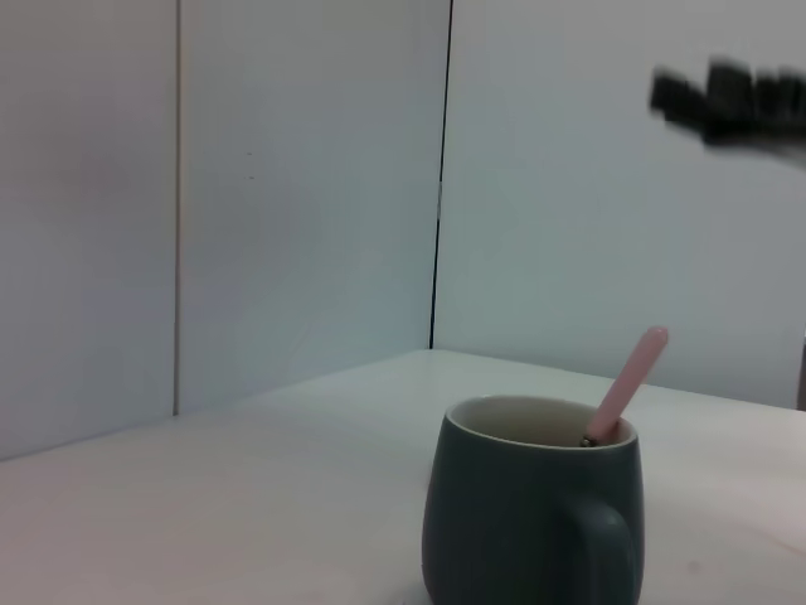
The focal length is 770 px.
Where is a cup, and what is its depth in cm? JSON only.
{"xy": [529, 514], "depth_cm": 28.2}
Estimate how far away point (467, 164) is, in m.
0.914
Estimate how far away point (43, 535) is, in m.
0.403
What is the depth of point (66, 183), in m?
0.511
